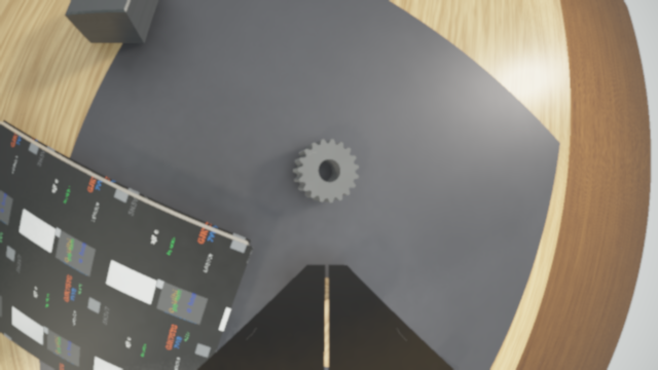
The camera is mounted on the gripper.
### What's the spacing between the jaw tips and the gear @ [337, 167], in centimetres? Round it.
9 centimetres

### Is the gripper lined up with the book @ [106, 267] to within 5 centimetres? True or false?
false

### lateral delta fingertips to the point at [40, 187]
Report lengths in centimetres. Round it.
left by 16 centimetres

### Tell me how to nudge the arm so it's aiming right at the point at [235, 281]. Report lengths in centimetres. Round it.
left by 5 centimetres, down by 4 centimetres

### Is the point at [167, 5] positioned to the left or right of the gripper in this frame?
left

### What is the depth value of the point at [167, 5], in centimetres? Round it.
15 centimetres

